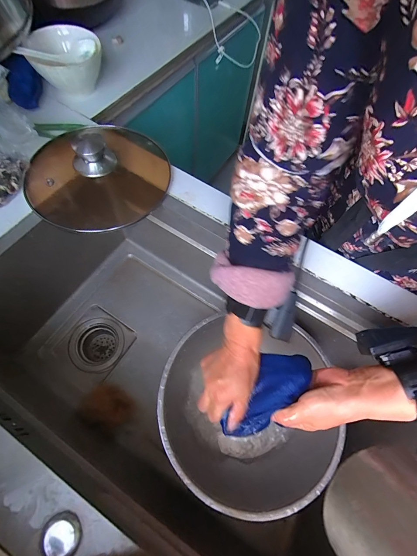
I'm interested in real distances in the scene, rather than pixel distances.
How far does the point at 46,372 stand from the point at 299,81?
586 mm

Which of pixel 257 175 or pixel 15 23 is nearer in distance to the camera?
pixel 257 175

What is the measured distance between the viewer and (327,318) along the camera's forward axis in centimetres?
42.8

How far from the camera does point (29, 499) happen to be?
26.7cm

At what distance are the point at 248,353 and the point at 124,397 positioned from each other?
28.2 centimetres

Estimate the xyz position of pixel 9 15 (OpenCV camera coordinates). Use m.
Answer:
(-0.409, -0.539, 0.522)

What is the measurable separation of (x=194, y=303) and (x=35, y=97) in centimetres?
56.4

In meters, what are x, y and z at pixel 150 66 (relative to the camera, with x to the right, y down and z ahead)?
(-0.193, -0.702, 0.840)

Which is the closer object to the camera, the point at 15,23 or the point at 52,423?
the point at 52,423

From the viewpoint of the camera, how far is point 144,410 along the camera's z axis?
48.9cm

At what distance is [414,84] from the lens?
0.13m

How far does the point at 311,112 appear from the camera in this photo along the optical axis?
7.39 inches

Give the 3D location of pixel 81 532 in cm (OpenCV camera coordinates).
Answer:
(-13.0, 25.9, 25.8)

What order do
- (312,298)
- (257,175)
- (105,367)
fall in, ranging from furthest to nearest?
1. (105,367)
2. (312,298)
3. (257,175)

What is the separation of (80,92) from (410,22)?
0.62m

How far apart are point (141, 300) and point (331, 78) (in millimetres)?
523

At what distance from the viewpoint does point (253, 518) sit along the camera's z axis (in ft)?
1.12

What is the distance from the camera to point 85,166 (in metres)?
0.41

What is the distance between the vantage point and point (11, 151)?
42.7 cm

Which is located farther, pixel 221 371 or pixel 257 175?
pixel 221 371

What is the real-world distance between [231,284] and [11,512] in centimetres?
33.5

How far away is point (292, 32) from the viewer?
16.8 cm

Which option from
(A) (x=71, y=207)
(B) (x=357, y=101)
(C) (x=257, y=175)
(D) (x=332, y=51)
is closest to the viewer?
(D) (x=332, y=51)
